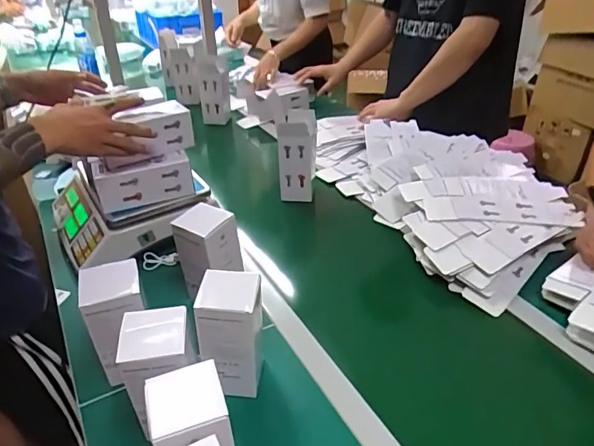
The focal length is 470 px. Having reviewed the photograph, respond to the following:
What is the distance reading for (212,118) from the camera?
1453 mm

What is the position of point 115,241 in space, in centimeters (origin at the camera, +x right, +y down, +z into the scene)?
(-32.4, 3.3, 83.3)

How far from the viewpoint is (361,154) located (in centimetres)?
123.2

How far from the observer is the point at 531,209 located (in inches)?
34.96

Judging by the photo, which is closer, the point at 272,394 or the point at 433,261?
the point at 272,394

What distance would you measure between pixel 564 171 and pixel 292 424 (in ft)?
7.90

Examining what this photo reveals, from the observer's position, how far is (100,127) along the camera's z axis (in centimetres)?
70.4

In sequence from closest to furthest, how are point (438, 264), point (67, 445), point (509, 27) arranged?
point (438, 264)
point (67, 445)
point (509, 27)

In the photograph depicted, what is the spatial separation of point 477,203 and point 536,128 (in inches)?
77.22

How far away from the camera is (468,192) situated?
0.91m

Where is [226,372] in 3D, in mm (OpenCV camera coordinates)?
(-92, 197, 612)

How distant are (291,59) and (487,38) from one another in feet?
2.22

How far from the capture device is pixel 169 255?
868 mm

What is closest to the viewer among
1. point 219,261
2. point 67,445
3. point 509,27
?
point 219,261

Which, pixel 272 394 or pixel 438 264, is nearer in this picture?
pixel 272 394

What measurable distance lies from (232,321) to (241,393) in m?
0.14

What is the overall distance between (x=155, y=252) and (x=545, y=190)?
0.77 metres

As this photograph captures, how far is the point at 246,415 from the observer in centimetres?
63.9

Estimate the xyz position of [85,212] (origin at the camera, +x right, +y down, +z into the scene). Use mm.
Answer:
(-405, -21, 893)

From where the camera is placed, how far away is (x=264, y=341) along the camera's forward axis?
2.363 feet

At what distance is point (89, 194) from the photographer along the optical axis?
0.87 metres

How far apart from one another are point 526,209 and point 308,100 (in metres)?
0.89

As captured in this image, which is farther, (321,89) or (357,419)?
(321,89)
